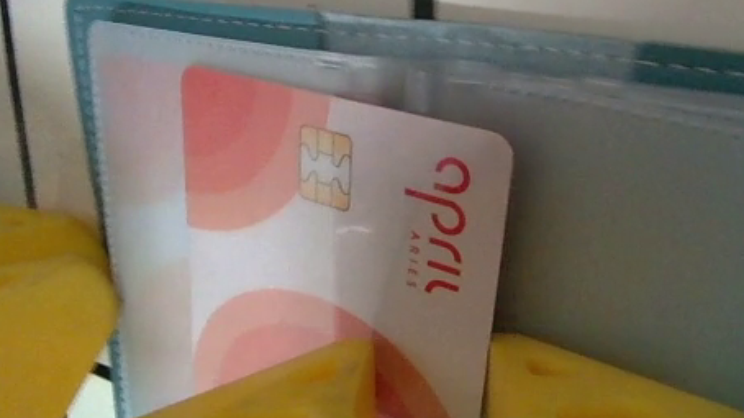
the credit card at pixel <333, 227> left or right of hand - left
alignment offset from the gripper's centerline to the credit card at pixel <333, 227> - left: 0.5 in, up: 0.8 in
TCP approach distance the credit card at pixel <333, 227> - 0.3 in
